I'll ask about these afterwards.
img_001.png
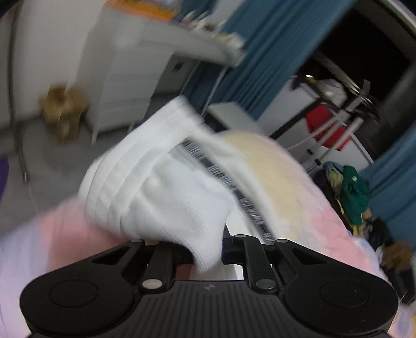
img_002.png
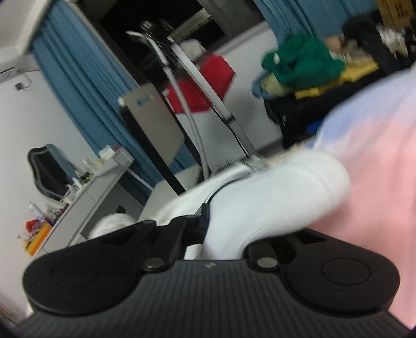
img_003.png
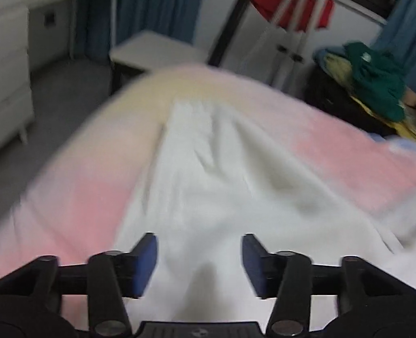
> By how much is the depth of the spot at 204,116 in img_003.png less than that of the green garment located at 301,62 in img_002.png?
366 mm
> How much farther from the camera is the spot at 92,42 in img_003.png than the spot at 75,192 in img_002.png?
521 mm
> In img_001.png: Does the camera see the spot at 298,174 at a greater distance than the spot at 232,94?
nope
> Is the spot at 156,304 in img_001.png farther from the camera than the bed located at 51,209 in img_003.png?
nope
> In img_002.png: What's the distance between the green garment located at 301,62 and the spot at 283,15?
495 mm
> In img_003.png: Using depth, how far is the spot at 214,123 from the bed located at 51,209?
253 mm
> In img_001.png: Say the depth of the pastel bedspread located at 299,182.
561 mm
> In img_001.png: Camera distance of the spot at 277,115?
1762 mm
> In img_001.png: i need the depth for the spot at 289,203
477 mm
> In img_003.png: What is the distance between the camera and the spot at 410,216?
507 mm
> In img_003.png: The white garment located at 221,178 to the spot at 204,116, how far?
110 mm
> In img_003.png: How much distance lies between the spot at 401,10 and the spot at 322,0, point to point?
750 mm
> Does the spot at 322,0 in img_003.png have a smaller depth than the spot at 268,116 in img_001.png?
yep
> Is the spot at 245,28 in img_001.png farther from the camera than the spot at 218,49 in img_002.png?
yep
